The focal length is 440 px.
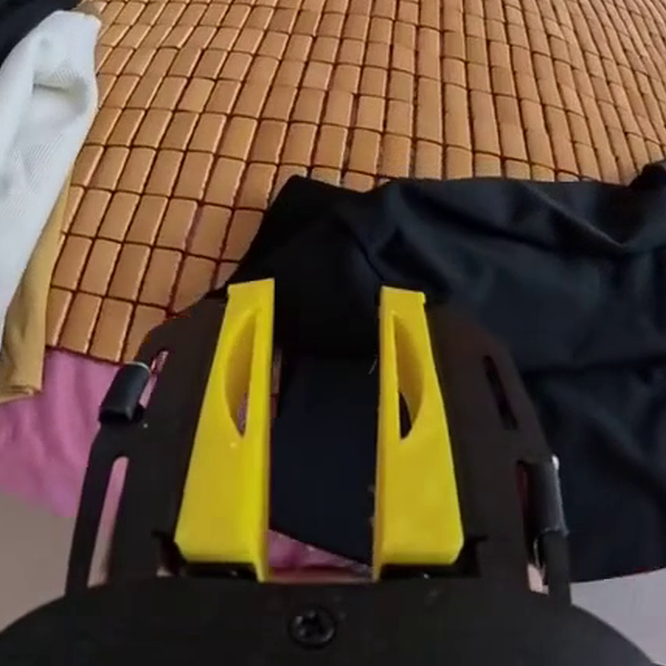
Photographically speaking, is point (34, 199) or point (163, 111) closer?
point (34, 199)

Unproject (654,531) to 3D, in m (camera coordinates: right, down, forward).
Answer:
(0.224, 0.145, 0.243)

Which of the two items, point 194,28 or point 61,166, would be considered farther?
point 194,28

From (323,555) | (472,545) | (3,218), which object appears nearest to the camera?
(472,545)

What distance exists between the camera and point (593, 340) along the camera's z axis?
0.858ft

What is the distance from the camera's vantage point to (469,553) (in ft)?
0.21

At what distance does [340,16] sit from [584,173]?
273 mm

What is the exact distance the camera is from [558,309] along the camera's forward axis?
26.3 centimetres

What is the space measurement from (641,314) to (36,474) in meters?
0.43

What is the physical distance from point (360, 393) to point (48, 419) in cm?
20.1

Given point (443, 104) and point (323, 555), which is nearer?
point (323, 555)

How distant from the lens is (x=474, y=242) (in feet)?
0.88

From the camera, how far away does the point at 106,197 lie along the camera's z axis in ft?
0.92

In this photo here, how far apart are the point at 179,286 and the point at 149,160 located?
0.350ft

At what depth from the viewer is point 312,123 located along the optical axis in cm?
30.9

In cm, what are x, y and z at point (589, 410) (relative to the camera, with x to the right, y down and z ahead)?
(16.6, 5.4, 25.5)

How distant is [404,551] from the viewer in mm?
65

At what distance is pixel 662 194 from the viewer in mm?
277

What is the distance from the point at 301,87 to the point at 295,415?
257 millimetres

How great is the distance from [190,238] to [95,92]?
0.369 feet

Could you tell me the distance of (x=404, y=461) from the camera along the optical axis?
77 millimetres

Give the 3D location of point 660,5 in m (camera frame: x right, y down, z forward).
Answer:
(0.542, -0.512, 0.456)

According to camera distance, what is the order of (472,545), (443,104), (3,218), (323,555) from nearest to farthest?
(472,545), (3,218), (323,555), (443,104)
